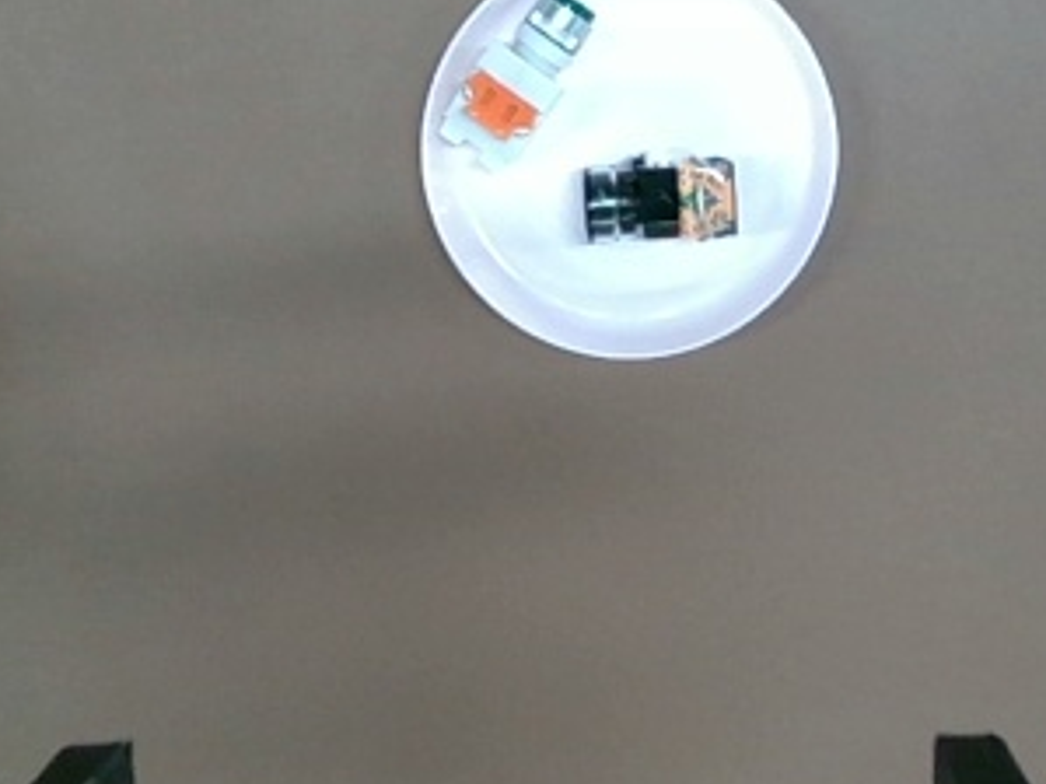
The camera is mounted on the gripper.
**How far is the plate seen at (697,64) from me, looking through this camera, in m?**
0.611 m.

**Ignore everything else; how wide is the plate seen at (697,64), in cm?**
18.4 cm.

